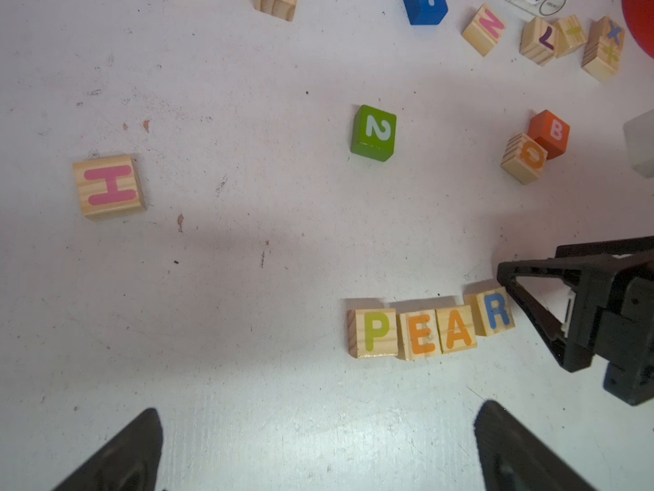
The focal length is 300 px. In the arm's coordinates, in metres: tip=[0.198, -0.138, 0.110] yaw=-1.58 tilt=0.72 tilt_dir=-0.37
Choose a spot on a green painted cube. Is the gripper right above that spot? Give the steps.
Green painted cube: pixel (372, 143)
Going straight down, the gripper lands at: (259, 373)
Offset right in the picture ≈ 0.077 m
Offset up in the picture ≈ 0.149 m
Picture right, in the arm's axes = (cos(yaw), sin(yaw)) = (cos(-1.58), sin(-1.58)) = (-0.009, -1.000)
Picture up, in the arm's axes = (-sin(yaw), cos(yaw)) = (1.000, -0.009)
Move = offset right · picture right + offset up · picture up = 0.077 · (-0.009, -1.000) + 0.149 · (1.000, -0.009) = (0.148, -0.078) m
New position = tip + move = (0.198, -0.138) + (0.148, -0.078) = (0.346, -0.216) m
Distance to move = √(0.148² + (-0.078)²) = 0.167 m
Lined up (within 0.02 m)? 0.167 ≥ 0.02, so no
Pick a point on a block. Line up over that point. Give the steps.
Block: pixel (106, 178)
Going straight down, the gripper lands at: (259, 373)
Offset right in the picture ≈ -0.091 m
Offset up in the picture ≈ 0.105 m
Picture right, in the arm's axes = (cos(yaw), sin(yaw)) = (cos(-1.58), sin(-1.58)) = (-0.009, -1.000)
Picture up, in the arm's axes = (-sin(yaw), cos(yaw)) = (1.000, -0.009)
Move = offset right · picture right + offset up · picture up = -0.091 · (-0.009, -1.000) + 0.105 · (1.000, -0.009) = (0.106, 0.090) m
New position = tip + move = (0.198, -0.138) + (0.106, 0.090) = (0.304, -0.048) m
Distance to move = √(0.106² + 0.090²) = 0.139 m
Lined up to begin with (within 0.02 m)? 0.139 ≥ 0.02, so no
